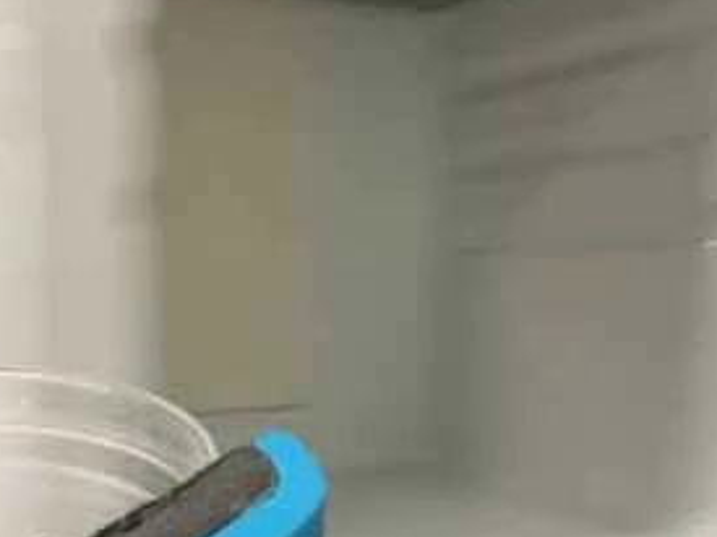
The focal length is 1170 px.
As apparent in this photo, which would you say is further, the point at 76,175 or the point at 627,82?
the point at 627,82

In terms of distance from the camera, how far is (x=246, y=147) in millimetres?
632

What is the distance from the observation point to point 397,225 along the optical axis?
65.8 centimetres

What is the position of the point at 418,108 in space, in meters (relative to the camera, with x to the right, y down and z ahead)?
(0.034, -0.090, 0.664)

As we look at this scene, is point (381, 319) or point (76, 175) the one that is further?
point (381, 319)

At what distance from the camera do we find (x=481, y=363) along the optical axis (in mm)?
633

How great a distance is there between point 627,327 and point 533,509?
0.353 feet

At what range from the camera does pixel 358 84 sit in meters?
0.652

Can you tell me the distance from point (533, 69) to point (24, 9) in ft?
1.101

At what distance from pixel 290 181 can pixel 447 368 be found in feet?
0.447

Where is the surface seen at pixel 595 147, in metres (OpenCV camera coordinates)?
(0.114, -0.058, 0.564)

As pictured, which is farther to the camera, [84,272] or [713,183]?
[713,183]

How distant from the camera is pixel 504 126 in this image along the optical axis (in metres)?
0.625

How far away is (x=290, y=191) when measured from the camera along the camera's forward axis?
2.098 feet

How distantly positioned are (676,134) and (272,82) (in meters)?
0.223

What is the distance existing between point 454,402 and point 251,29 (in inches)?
9.05

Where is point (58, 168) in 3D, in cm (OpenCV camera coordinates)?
(-8.0, -2.7, 32.3)

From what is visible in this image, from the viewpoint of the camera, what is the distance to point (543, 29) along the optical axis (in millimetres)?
600

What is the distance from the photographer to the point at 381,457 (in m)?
0.656

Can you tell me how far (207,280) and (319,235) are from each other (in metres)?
0.066

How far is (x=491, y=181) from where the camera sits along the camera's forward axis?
63.1cm
